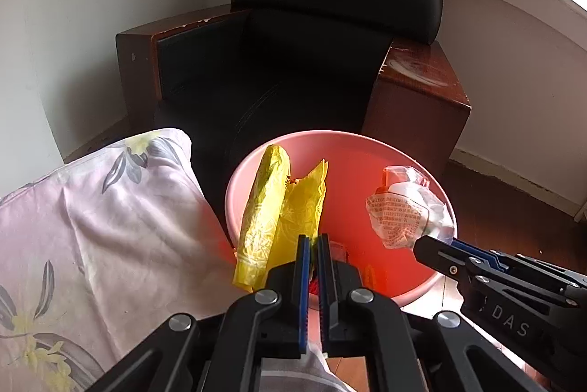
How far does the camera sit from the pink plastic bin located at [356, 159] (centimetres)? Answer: about 35.0 centimetres
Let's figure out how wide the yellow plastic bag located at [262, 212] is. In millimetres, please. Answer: about 19 millimetres
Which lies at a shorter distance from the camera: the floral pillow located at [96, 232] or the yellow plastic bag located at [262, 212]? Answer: the yellow plastic bag
